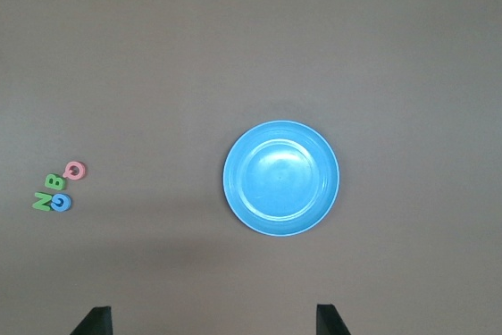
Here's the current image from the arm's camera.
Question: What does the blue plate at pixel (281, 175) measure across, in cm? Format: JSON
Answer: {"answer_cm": 19.8}

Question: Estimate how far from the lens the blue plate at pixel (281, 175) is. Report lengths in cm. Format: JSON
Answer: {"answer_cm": 61.1}

